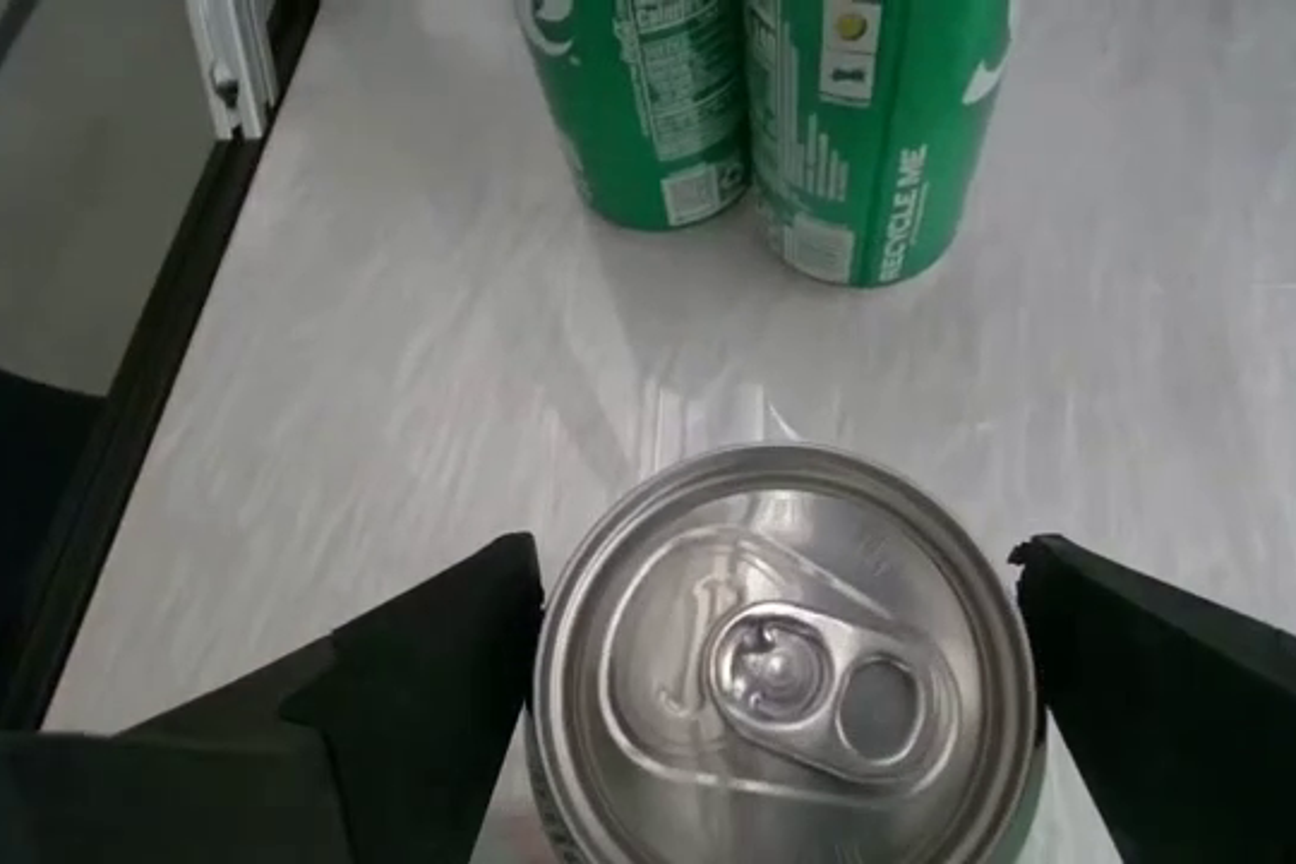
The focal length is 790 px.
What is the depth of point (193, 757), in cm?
4.6
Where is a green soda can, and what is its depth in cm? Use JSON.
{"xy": [872, 73], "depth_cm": 16.9}
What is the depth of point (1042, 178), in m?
0.256
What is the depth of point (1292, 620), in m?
0.198
